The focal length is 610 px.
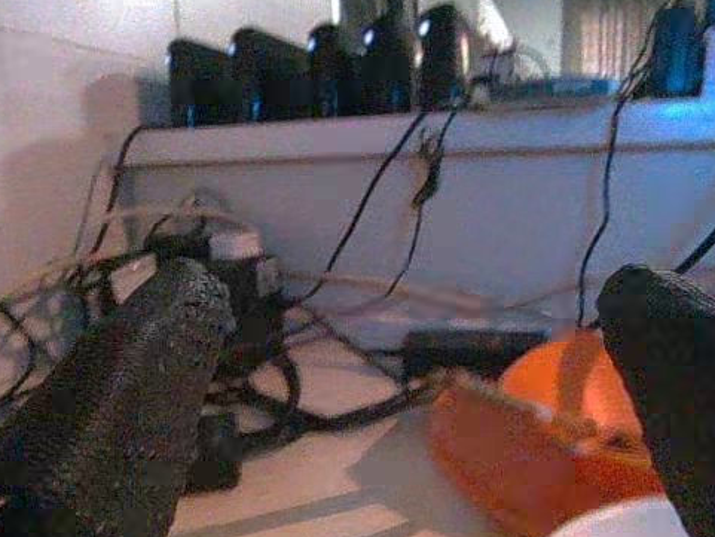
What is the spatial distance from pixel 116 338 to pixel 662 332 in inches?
2.86

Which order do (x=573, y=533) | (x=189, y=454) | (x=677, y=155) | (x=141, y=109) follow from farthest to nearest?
(x=141, y=109) → (x=677, y=155) → (x=573, y=533) → (x=189, y=454)

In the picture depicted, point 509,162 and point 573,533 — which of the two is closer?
point 573,533

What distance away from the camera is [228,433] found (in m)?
0.39

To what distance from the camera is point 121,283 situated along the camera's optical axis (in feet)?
1.70

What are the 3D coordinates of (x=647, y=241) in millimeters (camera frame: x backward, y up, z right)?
(-492, 22, 240)

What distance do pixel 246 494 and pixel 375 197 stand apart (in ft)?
1.02

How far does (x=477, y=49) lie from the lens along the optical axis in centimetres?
62.5

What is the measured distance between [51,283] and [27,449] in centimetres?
60.7

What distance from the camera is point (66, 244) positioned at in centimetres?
63.2

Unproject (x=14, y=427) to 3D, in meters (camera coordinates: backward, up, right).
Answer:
(-0.064, -0.017, -0.036)

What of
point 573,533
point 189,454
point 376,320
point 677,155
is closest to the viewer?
point 189,454

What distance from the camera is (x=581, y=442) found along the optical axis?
295mm

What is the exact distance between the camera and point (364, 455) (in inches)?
16.05

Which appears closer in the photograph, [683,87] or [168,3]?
[683,87]

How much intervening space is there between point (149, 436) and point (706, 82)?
1.897 feet

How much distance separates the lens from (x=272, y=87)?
65.9 cm

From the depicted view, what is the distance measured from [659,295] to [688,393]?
0.01 metres

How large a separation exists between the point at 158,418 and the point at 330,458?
1.139ft

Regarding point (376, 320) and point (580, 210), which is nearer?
point (580, 210)

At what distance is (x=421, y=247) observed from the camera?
1.882ft

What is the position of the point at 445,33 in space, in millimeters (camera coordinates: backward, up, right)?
(-571, 227, 84)

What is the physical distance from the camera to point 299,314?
0.62 meters
